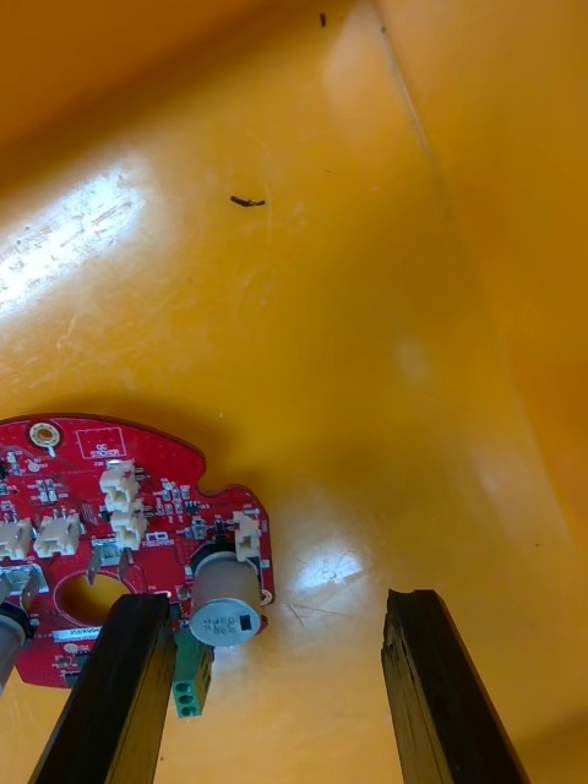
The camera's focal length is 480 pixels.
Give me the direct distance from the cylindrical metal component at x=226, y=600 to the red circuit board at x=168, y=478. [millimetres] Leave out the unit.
30

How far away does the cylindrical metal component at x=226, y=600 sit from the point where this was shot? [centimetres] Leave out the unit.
11

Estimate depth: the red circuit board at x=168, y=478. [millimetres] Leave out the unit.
108

